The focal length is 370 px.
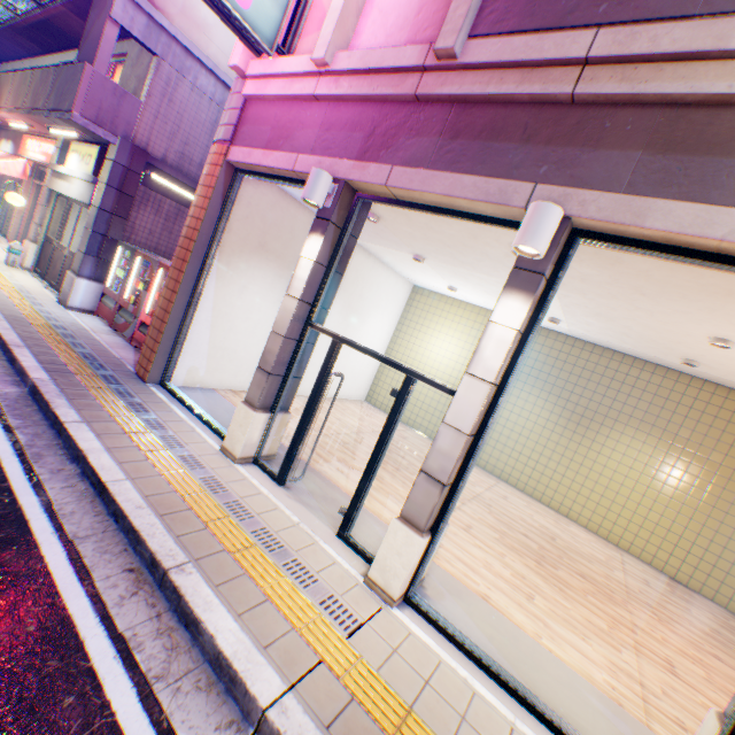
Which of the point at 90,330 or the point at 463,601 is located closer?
the point at 463,601

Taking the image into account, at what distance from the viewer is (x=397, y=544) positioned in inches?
153

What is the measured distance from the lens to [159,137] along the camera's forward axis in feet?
30.9

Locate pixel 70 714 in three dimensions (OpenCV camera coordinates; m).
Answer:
(-1.78, 2.08, 2.20)

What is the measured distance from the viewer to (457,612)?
4188 millimetres

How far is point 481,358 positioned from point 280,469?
3.26 meters

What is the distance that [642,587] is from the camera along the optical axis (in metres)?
7.12

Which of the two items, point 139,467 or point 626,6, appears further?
point 139,467

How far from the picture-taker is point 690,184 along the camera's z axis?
296cm

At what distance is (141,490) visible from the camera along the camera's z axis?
3992 millimetres

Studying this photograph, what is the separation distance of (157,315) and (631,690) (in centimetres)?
872

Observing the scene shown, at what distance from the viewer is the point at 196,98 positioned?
9.73 meters

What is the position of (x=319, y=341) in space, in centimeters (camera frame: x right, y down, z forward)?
(-131, -71, 1012)

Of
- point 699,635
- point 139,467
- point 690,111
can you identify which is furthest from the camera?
point 699,635

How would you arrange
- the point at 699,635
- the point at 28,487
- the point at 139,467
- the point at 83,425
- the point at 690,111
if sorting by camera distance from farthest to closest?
the point at 699,635, the point at 83,425, the point at 139,467, the point at 28,487, the point at 690,111

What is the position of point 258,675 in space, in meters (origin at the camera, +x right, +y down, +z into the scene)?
(-0.78, 2.21, 2.64)

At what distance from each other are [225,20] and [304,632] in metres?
7.38

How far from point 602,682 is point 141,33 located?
1423 centimetres

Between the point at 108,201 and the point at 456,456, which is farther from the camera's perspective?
the point at 108,201

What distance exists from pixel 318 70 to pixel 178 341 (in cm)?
499

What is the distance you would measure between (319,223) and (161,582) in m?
4.45

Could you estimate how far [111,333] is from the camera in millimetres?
8828

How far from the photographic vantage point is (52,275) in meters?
10.7
